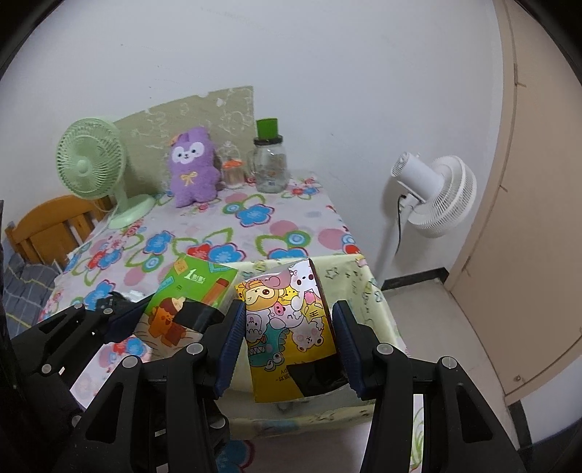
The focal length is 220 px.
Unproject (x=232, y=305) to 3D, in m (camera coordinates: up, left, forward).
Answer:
(-0.029, 0.029, 0.112)

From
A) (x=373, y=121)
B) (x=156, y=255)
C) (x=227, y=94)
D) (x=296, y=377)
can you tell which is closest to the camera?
(x=296, y=377)

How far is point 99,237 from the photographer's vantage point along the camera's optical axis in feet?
1.534

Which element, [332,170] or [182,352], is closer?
[182,352]

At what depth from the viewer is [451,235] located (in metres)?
0.968

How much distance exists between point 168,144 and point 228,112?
206 mm

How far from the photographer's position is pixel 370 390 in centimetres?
6.4

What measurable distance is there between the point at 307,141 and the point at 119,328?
2.172ft

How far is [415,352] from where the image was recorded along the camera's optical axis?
2.955 ft

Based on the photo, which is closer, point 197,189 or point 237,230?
point 237,230

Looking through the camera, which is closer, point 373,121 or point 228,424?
point 228,424

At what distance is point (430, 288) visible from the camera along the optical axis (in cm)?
117.9

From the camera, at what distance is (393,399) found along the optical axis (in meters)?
0.051

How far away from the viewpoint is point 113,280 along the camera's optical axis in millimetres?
341

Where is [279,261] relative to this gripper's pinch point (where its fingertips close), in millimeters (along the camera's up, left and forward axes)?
(25, 11, 95)

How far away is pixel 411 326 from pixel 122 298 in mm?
1212

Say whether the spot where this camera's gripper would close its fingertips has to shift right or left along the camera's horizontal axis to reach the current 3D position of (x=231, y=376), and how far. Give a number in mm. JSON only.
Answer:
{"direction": "left", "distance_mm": 25}

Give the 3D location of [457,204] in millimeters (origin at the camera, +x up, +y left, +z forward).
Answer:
(123, -459, 476)

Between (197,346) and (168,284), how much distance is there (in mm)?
75

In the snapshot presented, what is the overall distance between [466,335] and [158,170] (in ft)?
5.303

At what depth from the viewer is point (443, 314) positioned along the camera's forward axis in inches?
40.52

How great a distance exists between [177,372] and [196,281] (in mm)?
78

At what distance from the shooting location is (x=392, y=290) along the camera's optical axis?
3.946ft

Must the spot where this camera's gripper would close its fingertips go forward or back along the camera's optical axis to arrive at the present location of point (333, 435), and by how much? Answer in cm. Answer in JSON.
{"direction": "forward", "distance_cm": 3.4}

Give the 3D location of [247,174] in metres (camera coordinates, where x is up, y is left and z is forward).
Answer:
(0.221, 0.124, 0.633)

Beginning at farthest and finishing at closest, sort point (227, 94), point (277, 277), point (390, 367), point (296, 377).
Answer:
point (227, 94) → point (277, 277) → point (296, 377) → point (390, 367)

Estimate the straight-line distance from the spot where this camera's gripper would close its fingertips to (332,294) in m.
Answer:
0.129
